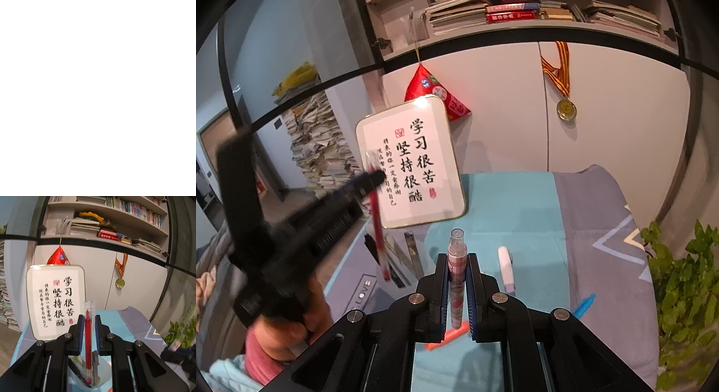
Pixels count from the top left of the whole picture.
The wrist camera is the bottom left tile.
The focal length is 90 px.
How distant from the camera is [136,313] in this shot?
1.631ft

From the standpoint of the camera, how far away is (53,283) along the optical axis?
0.26m

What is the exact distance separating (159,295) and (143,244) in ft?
1.58

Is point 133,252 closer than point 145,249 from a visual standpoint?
Yes

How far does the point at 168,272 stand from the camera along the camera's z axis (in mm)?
654

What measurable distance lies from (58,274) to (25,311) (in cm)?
53.5

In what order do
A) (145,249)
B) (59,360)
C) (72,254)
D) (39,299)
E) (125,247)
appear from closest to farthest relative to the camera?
(59,360) < (39,299) < (72,254) < (125,247) < (145,249)

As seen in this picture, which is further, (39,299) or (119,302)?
(119,302)

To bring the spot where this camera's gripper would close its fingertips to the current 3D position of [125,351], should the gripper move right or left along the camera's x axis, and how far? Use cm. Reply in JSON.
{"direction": "right", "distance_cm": 3.3}

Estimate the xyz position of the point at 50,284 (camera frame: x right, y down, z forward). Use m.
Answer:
(-0.142, -0.027, 0.251)

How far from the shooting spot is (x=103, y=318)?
0.41 metres

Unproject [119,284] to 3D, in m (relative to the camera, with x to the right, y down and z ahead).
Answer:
(0.146, -0.063, 0.605)

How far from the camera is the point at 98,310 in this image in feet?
1.54

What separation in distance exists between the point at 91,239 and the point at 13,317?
991 mm

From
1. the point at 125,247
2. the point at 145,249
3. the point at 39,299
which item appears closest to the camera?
the point at 39,299

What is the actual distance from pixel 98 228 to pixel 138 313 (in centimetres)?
58.6

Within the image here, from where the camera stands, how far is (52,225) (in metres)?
0.45

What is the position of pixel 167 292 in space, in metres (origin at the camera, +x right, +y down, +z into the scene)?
(0.697, -0.019, 0.726)

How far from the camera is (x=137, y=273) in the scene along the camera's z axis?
610 millimetres

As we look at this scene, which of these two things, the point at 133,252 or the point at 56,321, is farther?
the point at 133,252

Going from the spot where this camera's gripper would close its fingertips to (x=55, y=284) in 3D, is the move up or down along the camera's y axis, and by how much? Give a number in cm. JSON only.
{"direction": "up", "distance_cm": 6.3}

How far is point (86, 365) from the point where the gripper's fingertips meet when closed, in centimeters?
7.5

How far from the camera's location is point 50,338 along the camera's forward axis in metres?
0.25

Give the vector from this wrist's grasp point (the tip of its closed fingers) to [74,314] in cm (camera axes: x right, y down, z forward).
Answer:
(-6.7, 3.1, 15.9)

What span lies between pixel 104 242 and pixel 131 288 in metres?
0.37

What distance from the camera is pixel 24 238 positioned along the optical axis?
0.906 ft

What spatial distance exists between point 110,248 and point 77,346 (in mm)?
579
